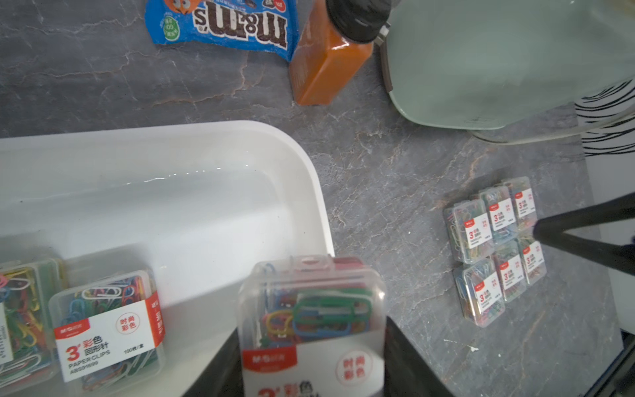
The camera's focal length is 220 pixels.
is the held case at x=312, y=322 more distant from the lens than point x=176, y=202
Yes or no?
no

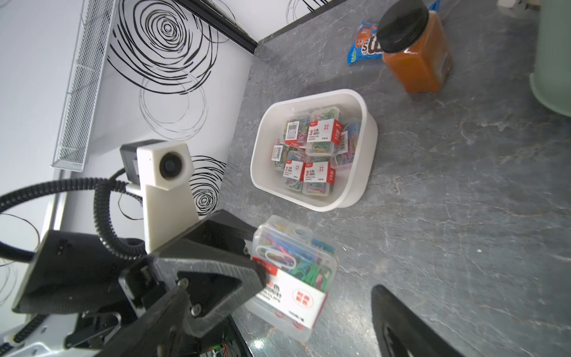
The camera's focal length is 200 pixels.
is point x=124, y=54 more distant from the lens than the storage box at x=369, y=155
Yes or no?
yes

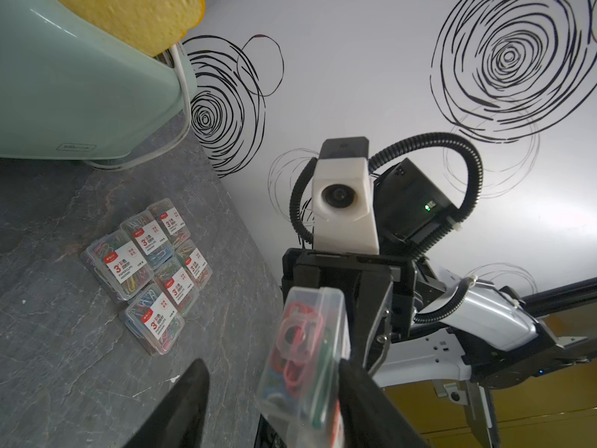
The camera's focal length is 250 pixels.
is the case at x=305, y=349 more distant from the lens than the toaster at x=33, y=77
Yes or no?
no

